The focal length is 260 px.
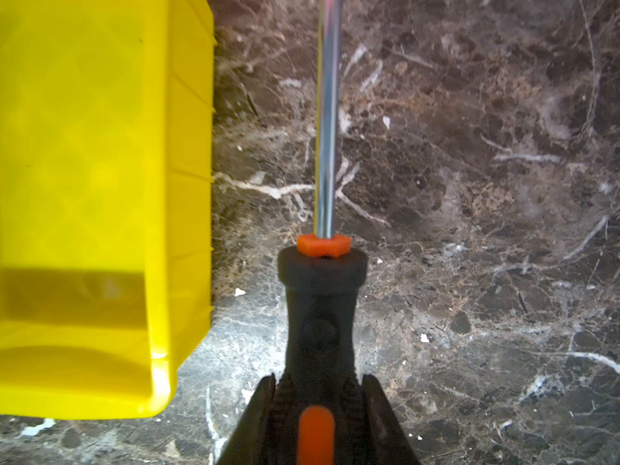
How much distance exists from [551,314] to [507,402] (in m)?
0.07

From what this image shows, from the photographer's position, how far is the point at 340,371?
7.1cm

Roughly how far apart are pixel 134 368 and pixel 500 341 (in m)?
0.26

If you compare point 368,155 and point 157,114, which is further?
point 368,155

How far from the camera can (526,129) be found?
7.23 inches

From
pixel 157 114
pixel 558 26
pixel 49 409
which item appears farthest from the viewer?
pixel 558 26

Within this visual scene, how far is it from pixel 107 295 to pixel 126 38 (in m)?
0.17

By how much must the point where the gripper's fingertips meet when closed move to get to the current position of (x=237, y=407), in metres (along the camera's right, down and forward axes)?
(-0.058, 0.078, 0.113)

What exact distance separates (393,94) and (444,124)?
4.1 cm

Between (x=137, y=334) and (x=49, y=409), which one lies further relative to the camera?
(x=137, y=334)

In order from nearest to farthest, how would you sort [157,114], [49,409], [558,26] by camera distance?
[157,114] → [49,409] → [558,26]

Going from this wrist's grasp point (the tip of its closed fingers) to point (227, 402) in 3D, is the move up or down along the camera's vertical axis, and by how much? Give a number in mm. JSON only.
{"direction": "down", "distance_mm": 74}

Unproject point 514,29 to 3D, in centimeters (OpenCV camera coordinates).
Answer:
(14.1, -13.1, 17.9)

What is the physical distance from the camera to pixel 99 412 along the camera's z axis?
0.447 feet

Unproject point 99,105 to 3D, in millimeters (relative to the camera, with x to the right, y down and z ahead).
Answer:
(-148, -84, 188)

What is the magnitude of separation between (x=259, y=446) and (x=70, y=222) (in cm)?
22.3

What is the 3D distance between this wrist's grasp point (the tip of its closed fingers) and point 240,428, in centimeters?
3.8

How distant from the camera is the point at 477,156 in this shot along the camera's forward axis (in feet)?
0.61

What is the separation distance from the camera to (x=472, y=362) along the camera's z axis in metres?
0.20

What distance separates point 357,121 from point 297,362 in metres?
0.16

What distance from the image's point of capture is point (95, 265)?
19.9 cm

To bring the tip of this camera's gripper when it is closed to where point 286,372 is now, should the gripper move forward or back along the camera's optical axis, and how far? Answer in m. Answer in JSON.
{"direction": "back", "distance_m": 0.019}

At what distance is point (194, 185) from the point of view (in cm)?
16.3

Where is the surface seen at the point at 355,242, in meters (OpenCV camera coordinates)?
(0.035, 0.008, 0.194)

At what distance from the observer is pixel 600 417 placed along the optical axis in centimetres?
19.8

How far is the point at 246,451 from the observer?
0.180ft

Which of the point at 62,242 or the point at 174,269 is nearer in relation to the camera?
the point at 174,269
